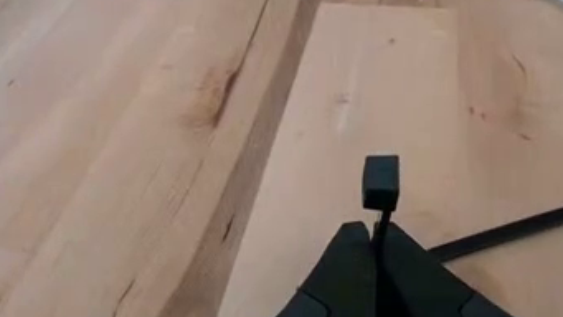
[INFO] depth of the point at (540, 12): 17 centimeters.
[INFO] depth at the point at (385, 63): 16 centimeters.
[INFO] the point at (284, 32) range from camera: 18 centimeters.
